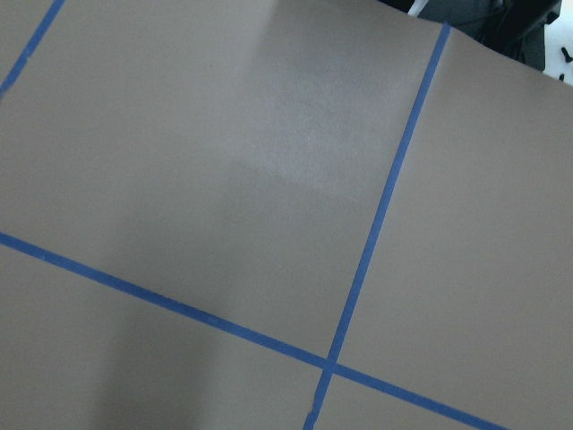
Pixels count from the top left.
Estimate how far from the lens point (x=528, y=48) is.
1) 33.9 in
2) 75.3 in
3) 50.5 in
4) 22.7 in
4
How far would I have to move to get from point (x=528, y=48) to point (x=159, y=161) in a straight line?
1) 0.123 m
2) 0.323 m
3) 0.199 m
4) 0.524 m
4
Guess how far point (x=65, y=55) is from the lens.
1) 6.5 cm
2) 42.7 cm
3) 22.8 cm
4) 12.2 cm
2
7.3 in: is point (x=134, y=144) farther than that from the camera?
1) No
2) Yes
2
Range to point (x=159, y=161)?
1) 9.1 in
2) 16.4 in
2
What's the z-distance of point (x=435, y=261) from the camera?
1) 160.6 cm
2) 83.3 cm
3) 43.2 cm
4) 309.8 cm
3
